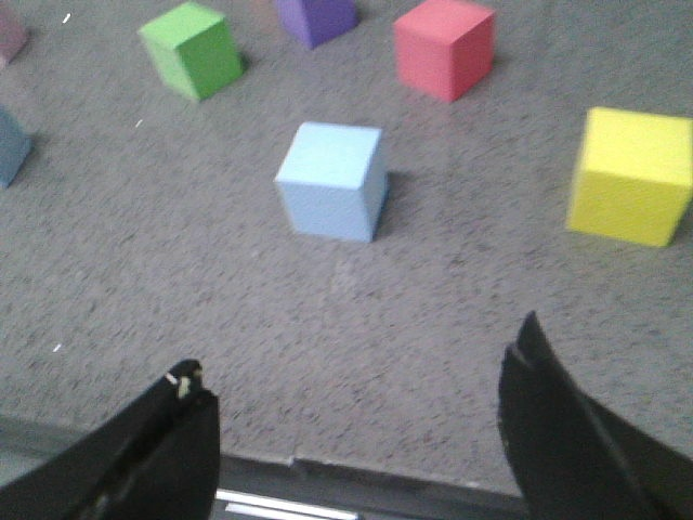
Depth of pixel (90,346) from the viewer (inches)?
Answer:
14.2
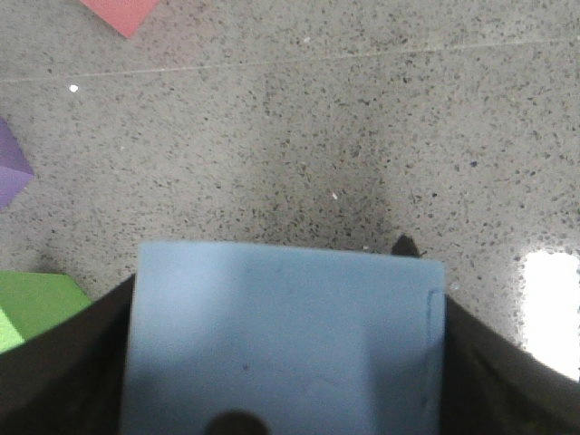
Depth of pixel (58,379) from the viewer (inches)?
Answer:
2.6
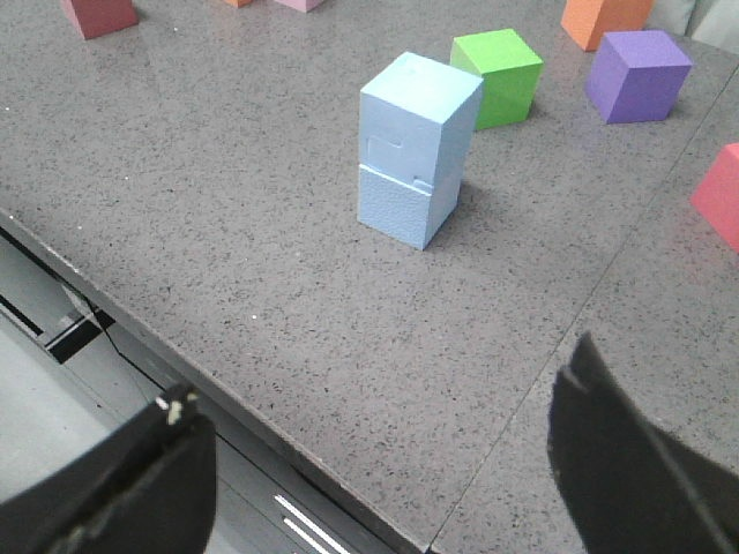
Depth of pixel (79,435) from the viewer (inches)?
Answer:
48.4
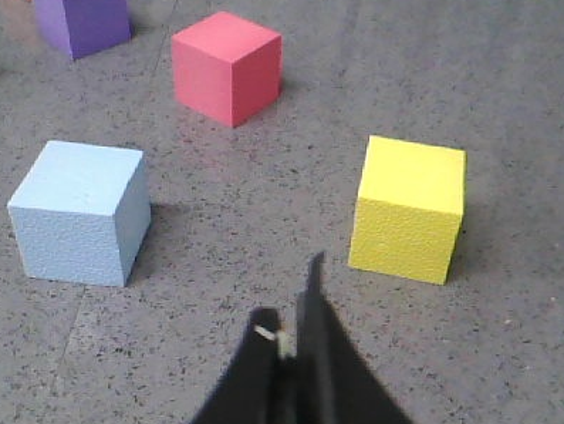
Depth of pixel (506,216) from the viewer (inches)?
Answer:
18.9
